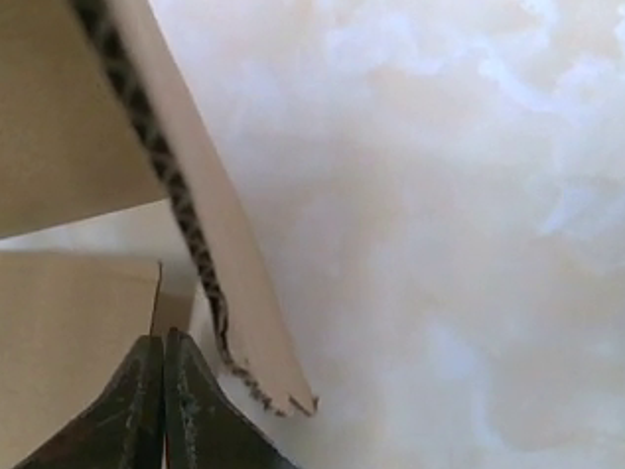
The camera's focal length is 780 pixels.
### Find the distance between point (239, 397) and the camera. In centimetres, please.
About 17 cm

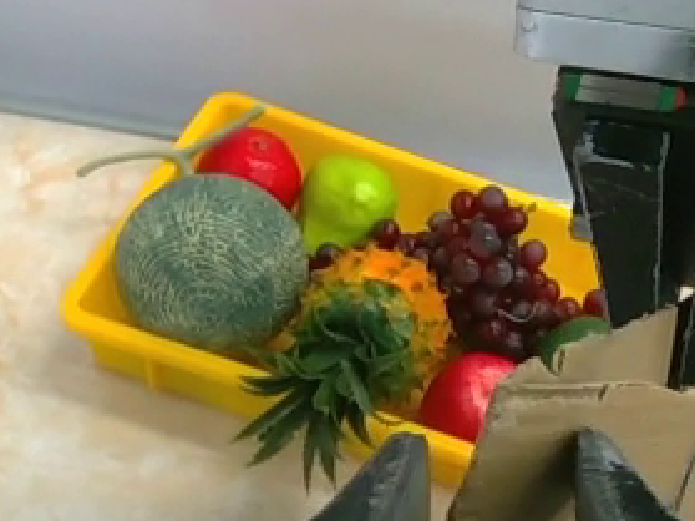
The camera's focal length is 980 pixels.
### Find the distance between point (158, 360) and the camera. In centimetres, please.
About 62 cm

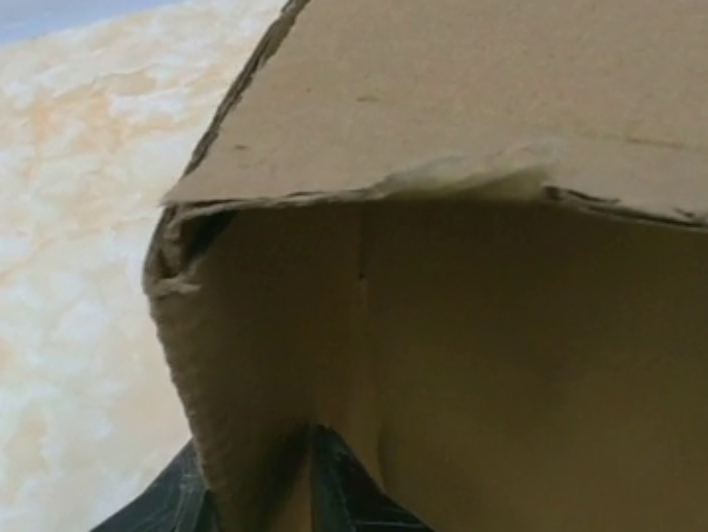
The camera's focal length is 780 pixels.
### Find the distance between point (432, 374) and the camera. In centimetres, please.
About 17 cm

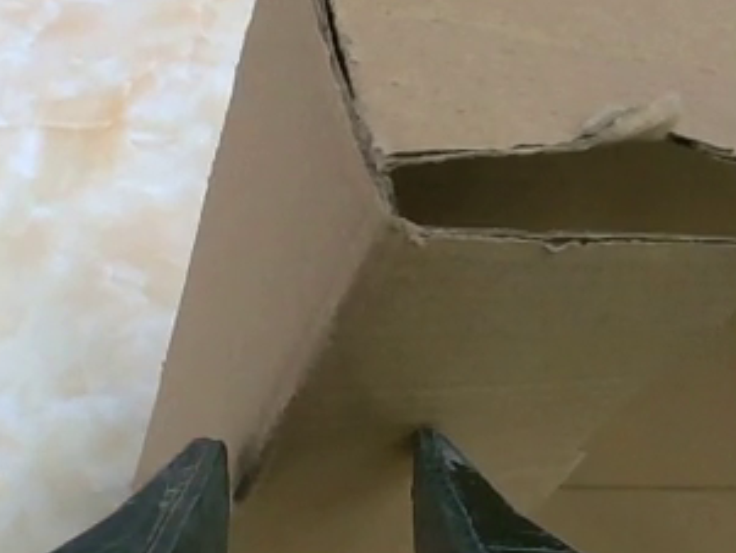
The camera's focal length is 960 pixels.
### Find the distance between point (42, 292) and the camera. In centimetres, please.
About 29 cm

